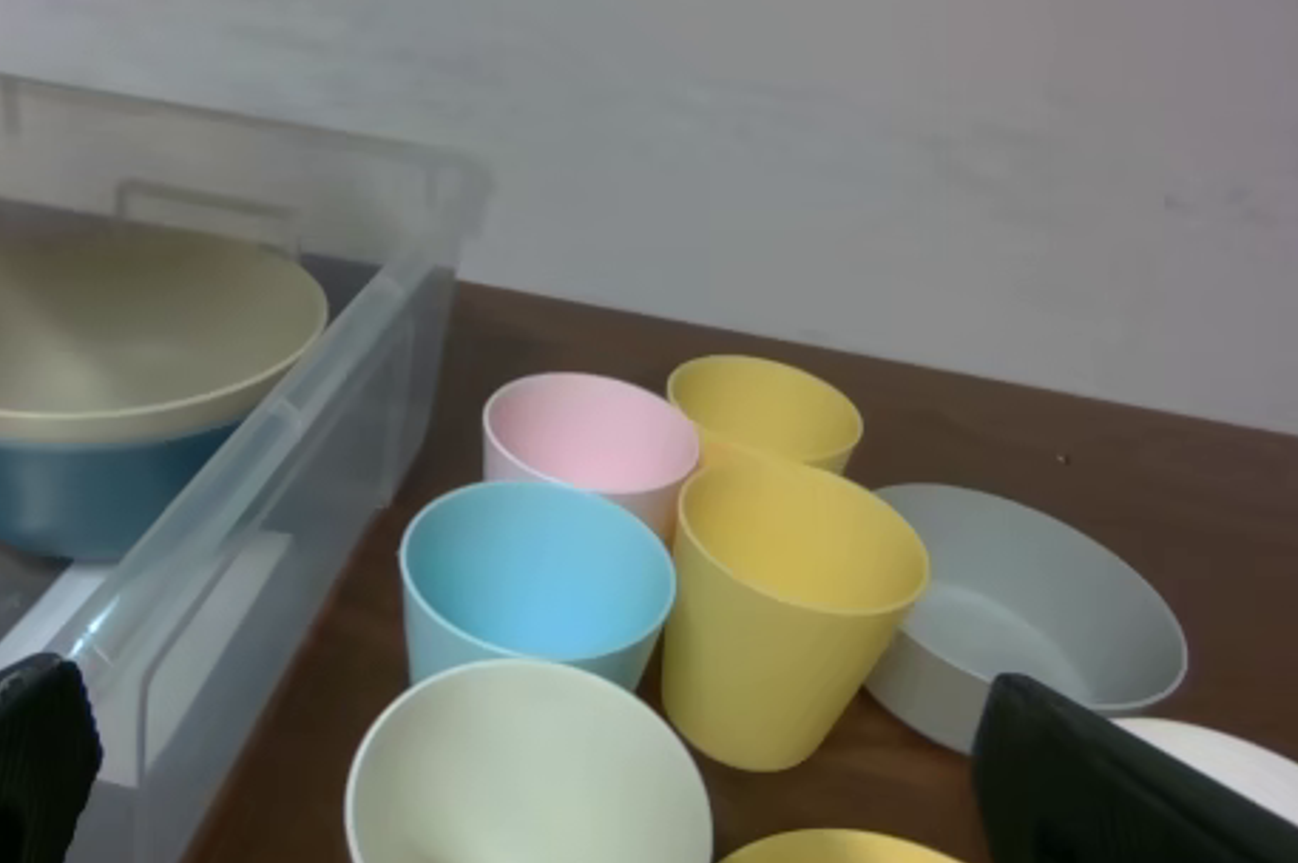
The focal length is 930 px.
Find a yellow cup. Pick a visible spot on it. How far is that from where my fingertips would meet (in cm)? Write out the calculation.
Where the fingertips would meet: at (518, 743), depth ≈ 9.5 cm
Yellow cup: at (796, 549), depth ≈ 32.2 cm
Ahead = object depth - fingertip depth = 32.2 - 9.5 = 22.7 cm
Right of the fingertips ≈ 9.7 cm
Down from the fingertips ≈ 1.6 cm
Straight-line distance = √(ahead² + right² + down²) = √(22.7² + 9.7² + 1.6²) = 24.7 cm
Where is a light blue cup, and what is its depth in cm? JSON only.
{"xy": [538, 566], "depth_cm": 29.5}
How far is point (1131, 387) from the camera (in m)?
0.58
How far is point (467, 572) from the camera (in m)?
0.29
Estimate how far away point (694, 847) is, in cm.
19.3
